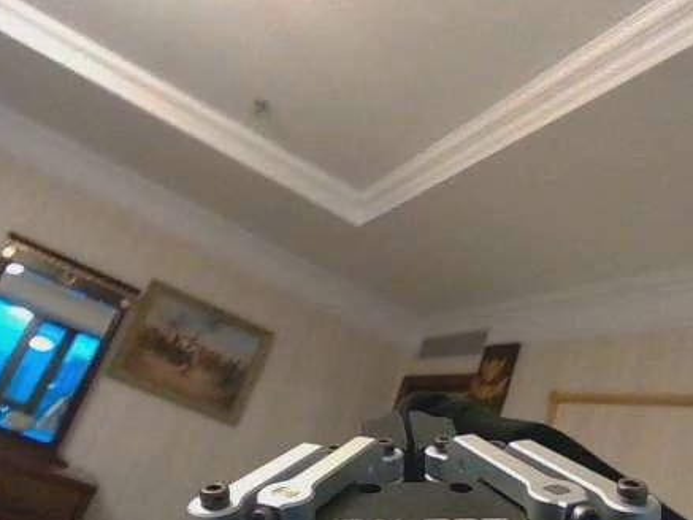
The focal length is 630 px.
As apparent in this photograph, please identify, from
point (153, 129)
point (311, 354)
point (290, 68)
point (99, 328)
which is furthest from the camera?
point (311, 354)

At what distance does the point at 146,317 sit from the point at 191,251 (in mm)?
468

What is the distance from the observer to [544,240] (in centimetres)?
261.2

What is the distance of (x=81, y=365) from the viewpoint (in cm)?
336.9

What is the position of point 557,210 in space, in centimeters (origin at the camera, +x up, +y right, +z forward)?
(19.0, 80.5, 236.7)

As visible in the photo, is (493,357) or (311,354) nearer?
(493,357)

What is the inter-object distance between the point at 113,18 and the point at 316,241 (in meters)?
1.562

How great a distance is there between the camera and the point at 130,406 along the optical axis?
3.459 metres

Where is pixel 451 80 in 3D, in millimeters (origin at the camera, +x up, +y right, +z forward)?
(599, 350, 2099)

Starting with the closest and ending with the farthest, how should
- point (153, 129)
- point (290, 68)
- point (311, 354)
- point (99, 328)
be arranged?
point (290, 68), point (153, 129), point (99, 328), point (311, 354)

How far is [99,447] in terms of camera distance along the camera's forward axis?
3.359 metres

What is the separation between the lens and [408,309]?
162.35 inches

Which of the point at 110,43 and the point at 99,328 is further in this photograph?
the point at 99,328

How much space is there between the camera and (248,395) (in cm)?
372.6

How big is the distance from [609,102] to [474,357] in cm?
200.9

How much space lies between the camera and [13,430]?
3.188m

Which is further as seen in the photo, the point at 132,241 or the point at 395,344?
the point at 395,344

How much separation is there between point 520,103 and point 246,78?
1115mm

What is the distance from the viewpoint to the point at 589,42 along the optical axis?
1.745 metres

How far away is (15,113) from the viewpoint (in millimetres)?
3462

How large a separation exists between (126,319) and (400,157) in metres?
1.860

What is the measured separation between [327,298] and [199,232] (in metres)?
0.900

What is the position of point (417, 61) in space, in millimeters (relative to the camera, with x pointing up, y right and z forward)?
(653, 236, 2075)
